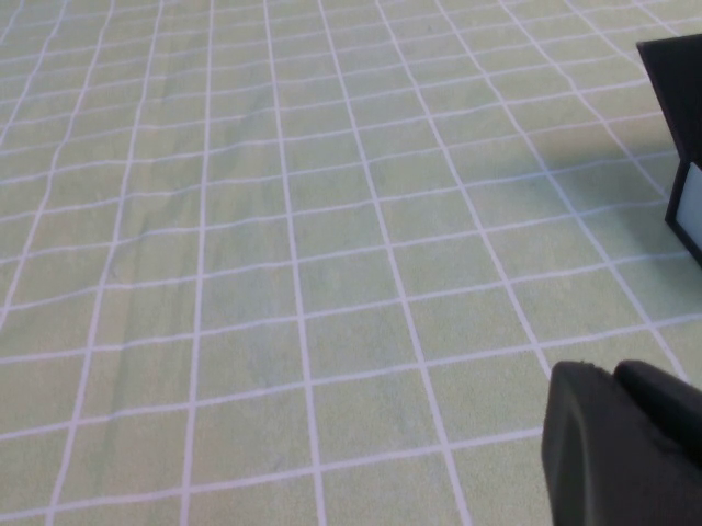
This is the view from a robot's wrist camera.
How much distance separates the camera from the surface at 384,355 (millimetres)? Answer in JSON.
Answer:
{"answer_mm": 279}
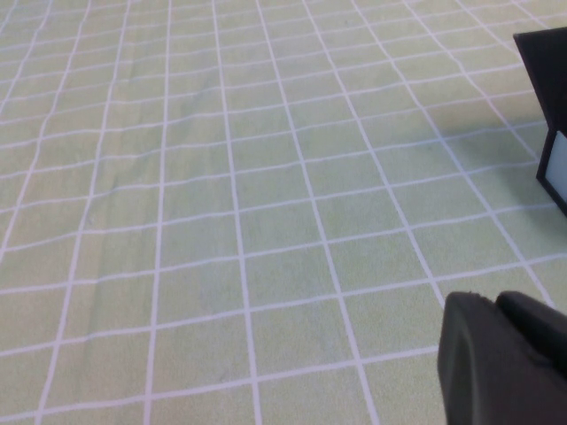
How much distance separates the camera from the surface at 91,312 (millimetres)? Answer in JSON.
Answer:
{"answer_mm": 281}
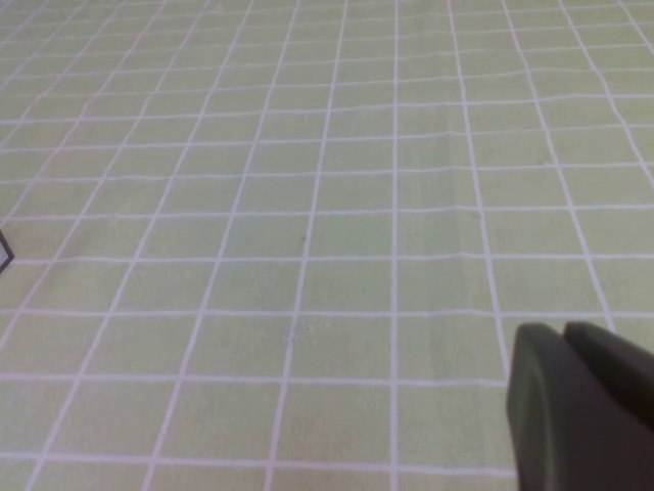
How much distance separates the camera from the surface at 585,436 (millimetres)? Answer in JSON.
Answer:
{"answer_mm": 69}
